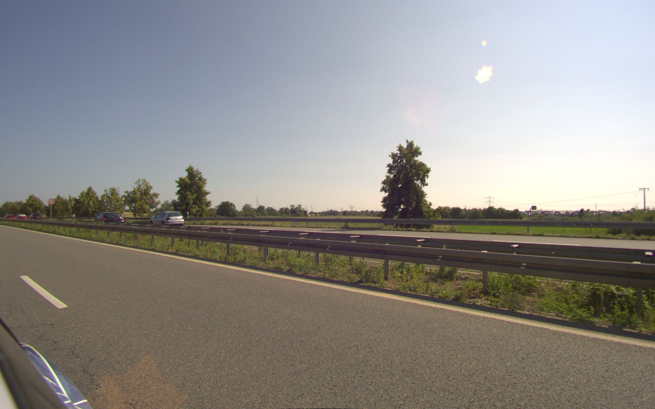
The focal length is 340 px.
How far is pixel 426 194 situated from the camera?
26.7 m

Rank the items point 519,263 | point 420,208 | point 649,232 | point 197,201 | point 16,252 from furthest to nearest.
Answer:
point 197,201, point 420,208, point 649,232, point 16,252, point 519,263

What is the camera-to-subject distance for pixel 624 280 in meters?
4.41

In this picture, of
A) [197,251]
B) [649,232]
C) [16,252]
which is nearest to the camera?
[197,251]

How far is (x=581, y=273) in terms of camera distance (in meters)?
4.72

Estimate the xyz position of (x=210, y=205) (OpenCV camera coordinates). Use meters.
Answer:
(-15.01, 0.29, 45.91)

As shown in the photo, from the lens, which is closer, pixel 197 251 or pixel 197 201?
pixel 197 251

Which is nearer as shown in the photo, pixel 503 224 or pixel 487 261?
pixel 487 261

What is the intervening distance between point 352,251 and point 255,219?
83.1ft

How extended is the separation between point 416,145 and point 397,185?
3677 mm

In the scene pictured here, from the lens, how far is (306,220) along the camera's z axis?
28.2 metres

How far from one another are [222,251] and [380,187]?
17.7 metres

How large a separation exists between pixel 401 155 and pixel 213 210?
96.0 ft

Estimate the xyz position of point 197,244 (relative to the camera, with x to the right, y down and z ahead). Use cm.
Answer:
(-461, 146, 1251)

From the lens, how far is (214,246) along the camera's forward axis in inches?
509

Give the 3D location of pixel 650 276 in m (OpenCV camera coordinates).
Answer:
(4.14, 0.89, 4.29)

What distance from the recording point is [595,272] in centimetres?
464

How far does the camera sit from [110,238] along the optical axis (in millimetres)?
18652

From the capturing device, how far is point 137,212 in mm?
52550

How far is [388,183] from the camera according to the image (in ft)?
91.7

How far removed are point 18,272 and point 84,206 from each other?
7720cm

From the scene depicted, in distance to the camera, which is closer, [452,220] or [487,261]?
[487,261]

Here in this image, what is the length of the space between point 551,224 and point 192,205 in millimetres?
39461
